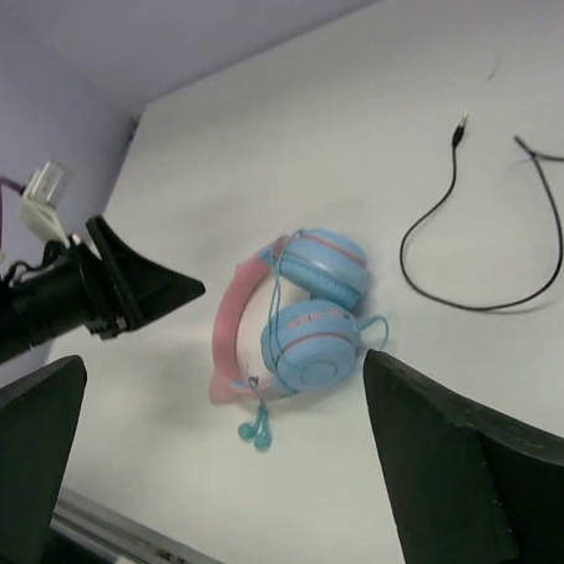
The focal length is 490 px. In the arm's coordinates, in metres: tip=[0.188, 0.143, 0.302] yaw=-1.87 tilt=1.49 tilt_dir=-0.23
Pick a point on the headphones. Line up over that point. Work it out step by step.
Headphones: pixel (310, 343)
Spot straight below the gripper: (495, 510)
Error right in the image: about -0.088 m
Error up in the image: about 0.130 m
Image right, in the arm's axes = (cos(yaw), sin(yaw)) = (cos(-1.87), sin(-1.87)) = (-0.295, -0.956)
Image up, in the arm's axes = (-sin(yaw), cos(yaw)) = (0.956, -0.295)
Move = error right * image right + error up * image up = -0.088 * (-0.295, -0.956) + 0.130 * (0.956, -0.295) = (0.150, 0.046) m
New position = tip + move = (0.188, 0.143) + (0.150, 0.046) = (0.338, 0.189) m
Length of the move = sqrt(0.150^2 + 0.046^2) = 0.157 m
Lined up already (within 0.02 m)? 0.157 >= 0.02, so no
